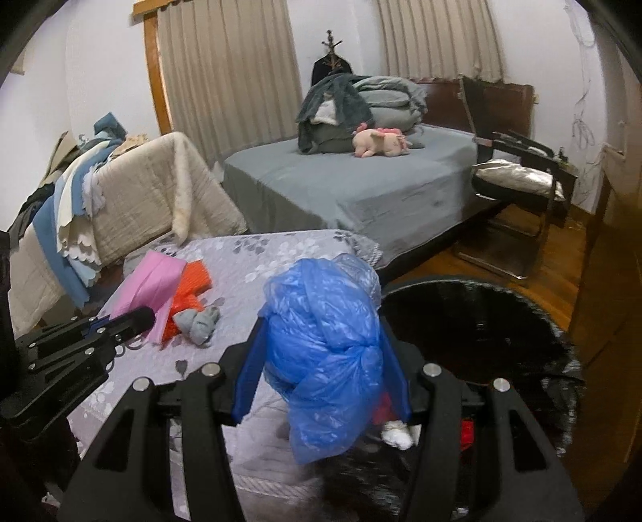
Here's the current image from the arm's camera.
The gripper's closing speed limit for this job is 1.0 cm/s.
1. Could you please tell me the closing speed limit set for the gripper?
1.0 cm/s
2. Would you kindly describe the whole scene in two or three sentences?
In a bedroom, a black gripper is holding a crumpled blue plastic bag close to a bin with a black liner. Beside it is a surface with a pale patterned cover, on which pink, orange and grey crumpled items lie. Behind are a bed with folded bedding and a pink plush toy, an office chair, a pile of clothes and closed curtains.
3. Find which of point (369, 240) and the crumpled blue plastic bag at (325, 345) lies farther from the camera.
That would be point (369, 240).
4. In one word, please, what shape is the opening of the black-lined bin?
Round
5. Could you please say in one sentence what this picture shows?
A robot gripper holds a crumpled blue plastic bag near a black-lined bin in a bedroom.
6. Quick one: depth of point (166, 95)?
161.1 cm from the camera.
